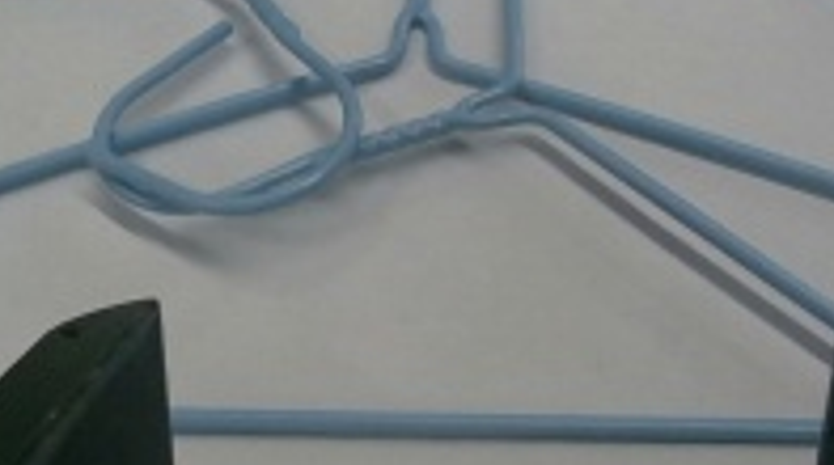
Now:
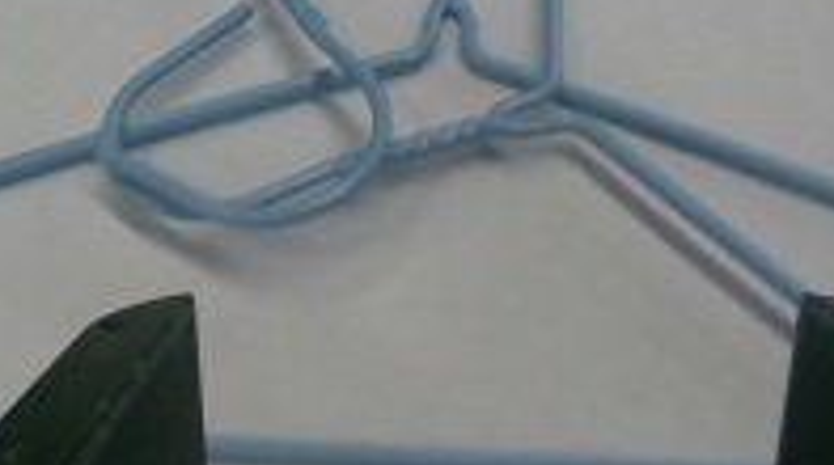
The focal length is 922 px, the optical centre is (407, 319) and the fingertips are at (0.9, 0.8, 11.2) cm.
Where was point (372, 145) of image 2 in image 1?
[343, 138]
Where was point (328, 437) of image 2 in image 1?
[306, 407]
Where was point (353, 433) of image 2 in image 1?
[330, 402]
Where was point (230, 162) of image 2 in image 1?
[213, 161]
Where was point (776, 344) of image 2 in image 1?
[737, 310]
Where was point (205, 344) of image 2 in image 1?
[171, 347]
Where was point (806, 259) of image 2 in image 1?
[764, 233]
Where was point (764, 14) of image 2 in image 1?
[713, 15]
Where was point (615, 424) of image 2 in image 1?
[583, 386]
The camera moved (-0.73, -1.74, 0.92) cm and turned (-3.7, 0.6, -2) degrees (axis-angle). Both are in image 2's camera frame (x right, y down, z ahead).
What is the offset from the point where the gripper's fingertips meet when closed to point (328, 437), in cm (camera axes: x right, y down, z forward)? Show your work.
In image 1: (306, 407)
Lens distortion: small
With the camera's turn undone = (306, 407) rotated by (3.7, -0.6, 2) degrees = (295, 344)
Disparity in y = 344 - 437 = -93 px
Pixels from centre = 344 - 319 = 25 px
Depth = (focal length * move down - pixels from centre * move ahead) / disparity = (922 * (-1.74) - 25 * 0.92) / (-93) = (-1604.28 - 23) / (-93) = -1627.28 / (-93) = 17.5 cm
Right of the camera = (x - centre x) * depth / focal length = (328 - 407) * 17.5 / 922 = -1.5 cm
Down from the camera = (y - centre y) * depth / focal length = (437 - 319) * 17.5 / 922 = 2.2 cm
From the fingertips = (right, down, depth) - fingertips = (-1.5, 2.2, 17.5) - (0.9, 0.8, 11.2) = (-2.4, 1.4, 6.3) cm
Between the fingers? no
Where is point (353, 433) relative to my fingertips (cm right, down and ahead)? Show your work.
In image 1: (330, 402)
Lens distortion: small
With the camera's turn undone = (330, 402) rotated by (3.7, -0.6, 2) degrees = (319, 339)
Disparity in y = 339 - 433 = -94 px
Pixels from centre = 339 - 319 = 20 px
Depth = (focal length * move down - pixels from centre * move ahead) / disparity = (922 * (-1.74) - 20 * 0.92) / (-94) = (-1604.28 - 18.4) / (-94) = -1622.68 / (-94) = 17.3 cm
Right of the camera = (x - centre x) * depth / focal length = (353 - 407) * 17.3 / 922 = -1.0 cm
Down from the camera = (y - centre y) * depth / focal length = (433 - 319) * 17.3 / 922 = 2.1 cm
From the fingertips = (right, down, depth) - fingertips = (-1.0, 2.1, 17.3) - (0.9, 0.8, 11.2) = (-1.9, 1.3, 6.1) cm
Between the fingers? no
